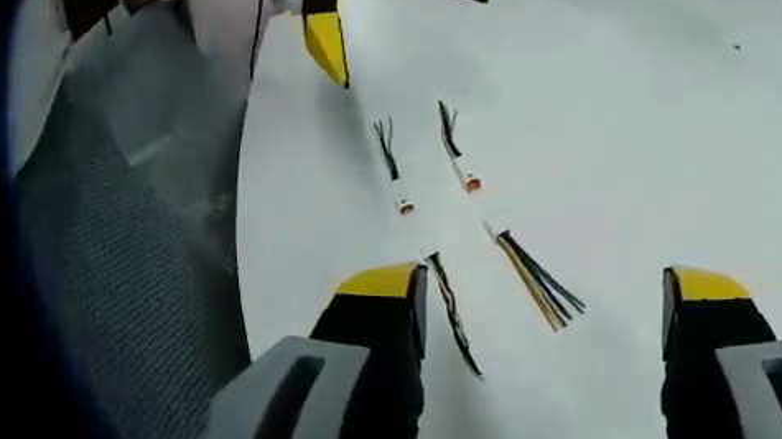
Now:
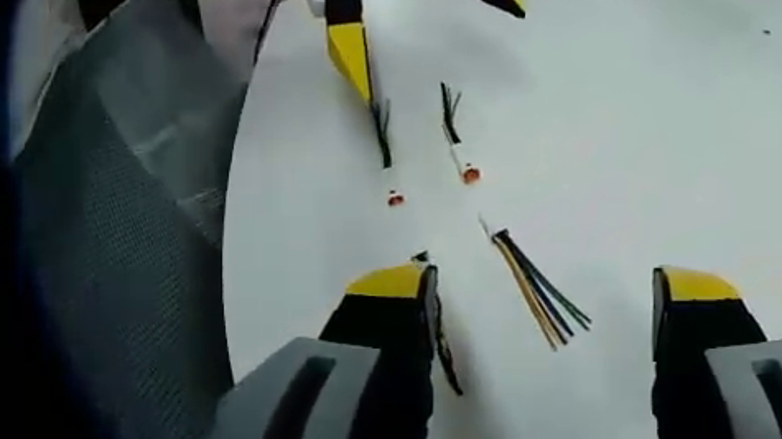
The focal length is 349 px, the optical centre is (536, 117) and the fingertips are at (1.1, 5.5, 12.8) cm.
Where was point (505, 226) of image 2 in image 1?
[507, 228]
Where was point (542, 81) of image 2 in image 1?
[528, 94]
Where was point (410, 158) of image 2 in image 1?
[416, 171]
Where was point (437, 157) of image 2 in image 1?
[440, 169]
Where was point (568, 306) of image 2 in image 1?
[566, 295]
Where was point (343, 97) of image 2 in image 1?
[346, 117]
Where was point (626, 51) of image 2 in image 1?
[605, 67]
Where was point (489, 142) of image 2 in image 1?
[487, 153]
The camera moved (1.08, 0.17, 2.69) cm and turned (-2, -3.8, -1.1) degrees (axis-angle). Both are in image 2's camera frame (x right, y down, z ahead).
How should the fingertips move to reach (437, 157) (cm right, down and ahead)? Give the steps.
Match in image 1: (440, 169)
Lens distortion: small
Without the rotation = (440, 169) rotated by (2, 3.8, 1.1) degrees = (464, 154)
Shift in x = 464 - 437 = 27 px
Pixels from centre = 464 - 536 = -72 px
Depth = (focal length * move right - pixels from centre * move ahead) / shift = (349 * 1.08 - (-72) * 2.69) / 27 = (376.92 - (-193.68)) / 27 = 570.6 / 27 = 21.1 cm
Right of the camera: about -6.2 cm
Down from the camera: about 2.5 cm
Offset = (right, down, depth) - fingertips = (-6.2, 2.5, 21.1) - (1.1, 5.5, 12.8) = (-7.3, -3.0, 8.3) cm
Would closing now pinch that exact spot? no
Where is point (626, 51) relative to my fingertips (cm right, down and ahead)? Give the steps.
Match in image 1: (605, 67)
Lens distortion: small
Without the rotation = (605, 67) rotated by (2, 3.8, 1.1) degrees = (631, 55)
Shift in x = 631 - 626 = 5 px, too small to triangulate
Estimated depth: about 31.8 cm
Right of the camera: about 8.5 cm
Down from the camera: about -6.2 cm
Offset = (right, down, depth) - fingertips = (8.5, -6.2, 31.8) - (1.1, 5.5, 12.8) = (7.4, -11.7, 19.0) cm
Would closing now pinch that exact spot? no
